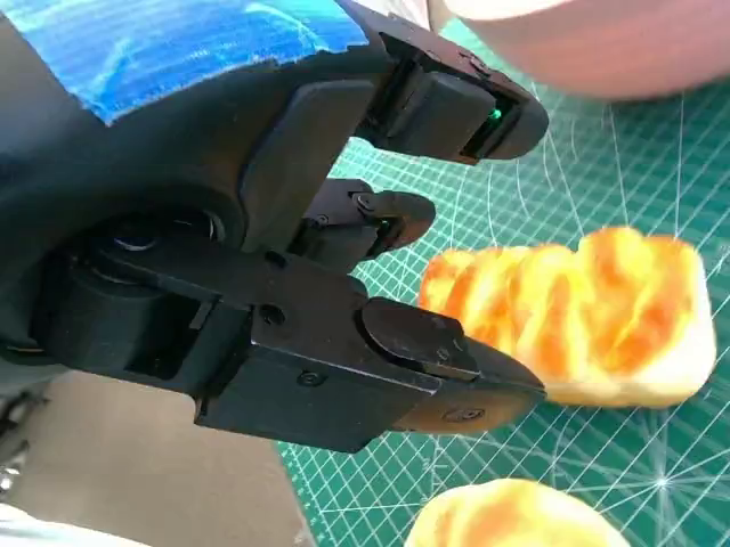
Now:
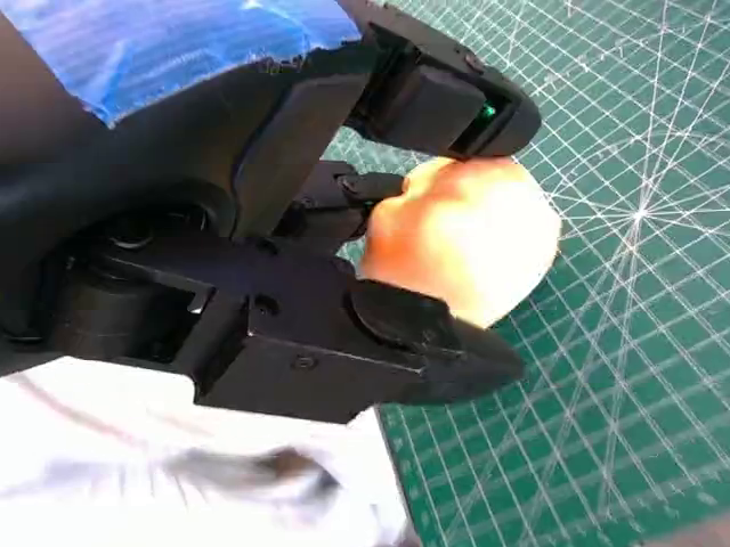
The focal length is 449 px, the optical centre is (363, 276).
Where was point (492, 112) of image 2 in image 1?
moved
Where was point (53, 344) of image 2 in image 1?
on the gripper
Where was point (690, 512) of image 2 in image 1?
out of view
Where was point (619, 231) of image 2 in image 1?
[648, 505]
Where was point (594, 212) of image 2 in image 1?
[610, 480]
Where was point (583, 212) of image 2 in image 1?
[597, 480]
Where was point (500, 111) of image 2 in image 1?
moved
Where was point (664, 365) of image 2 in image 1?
out of view
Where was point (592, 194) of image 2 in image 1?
[598, 456]
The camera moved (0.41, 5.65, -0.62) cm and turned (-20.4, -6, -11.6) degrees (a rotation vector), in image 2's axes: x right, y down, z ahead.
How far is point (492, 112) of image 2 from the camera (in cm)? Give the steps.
In image 1: it moved, so can't triangulate
Estimated depth: about 10.5 cm
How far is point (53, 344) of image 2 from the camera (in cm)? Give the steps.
In image 1: it moves with the camera, so can't triangulate
Estimated depth: about 6.2 cm
